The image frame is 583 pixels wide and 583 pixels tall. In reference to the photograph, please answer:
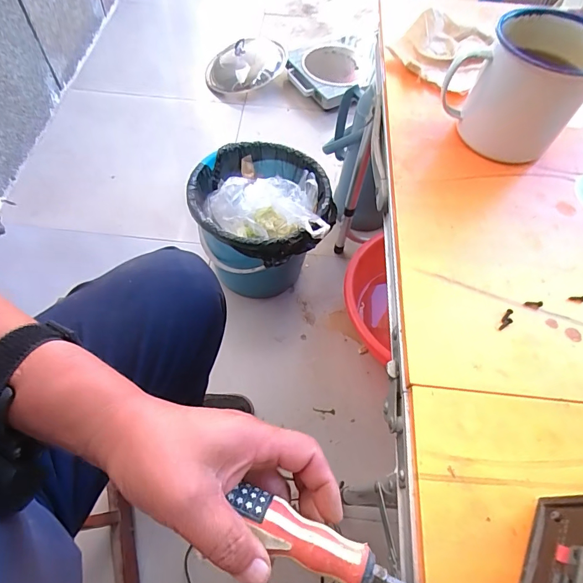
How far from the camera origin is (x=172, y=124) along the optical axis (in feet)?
3.909

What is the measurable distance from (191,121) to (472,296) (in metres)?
1.098

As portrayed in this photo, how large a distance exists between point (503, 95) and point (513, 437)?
30.9 centimetres

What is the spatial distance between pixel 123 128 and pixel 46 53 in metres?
0.399

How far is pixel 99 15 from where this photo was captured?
1.488m

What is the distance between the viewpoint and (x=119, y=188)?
113.4cm

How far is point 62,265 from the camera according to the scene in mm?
1088

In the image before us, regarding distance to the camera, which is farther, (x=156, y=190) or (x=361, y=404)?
(x=156, y=190)

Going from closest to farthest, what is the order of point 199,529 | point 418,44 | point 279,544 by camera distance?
point 199,529, point 279,544, point 418,44

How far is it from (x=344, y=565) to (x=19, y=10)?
1.534 metres

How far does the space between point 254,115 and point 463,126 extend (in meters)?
0.962

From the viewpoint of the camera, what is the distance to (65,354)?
9.49 inches

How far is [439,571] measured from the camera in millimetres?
235

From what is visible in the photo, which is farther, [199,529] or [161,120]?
[161,120]

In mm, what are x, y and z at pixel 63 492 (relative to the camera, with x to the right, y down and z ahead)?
(-211, 185, 343)

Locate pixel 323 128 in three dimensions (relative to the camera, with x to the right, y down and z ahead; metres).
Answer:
(0.094, -0.500, 1.271)

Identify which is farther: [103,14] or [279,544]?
[103,14]

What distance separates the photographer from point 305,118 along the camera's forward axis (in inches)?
49.46

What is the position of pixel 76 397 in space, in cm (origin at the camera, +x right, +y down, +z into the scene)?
(-12.6, 6.2, 22.1)

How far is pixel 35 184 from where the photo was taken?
119.0 cm

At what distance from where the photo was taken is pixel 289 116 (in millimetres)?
1250

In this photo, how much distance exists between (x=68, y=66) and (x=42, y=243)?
2.476 feet

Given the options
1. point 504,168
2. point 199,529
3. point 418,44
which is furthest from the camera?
point 418,44
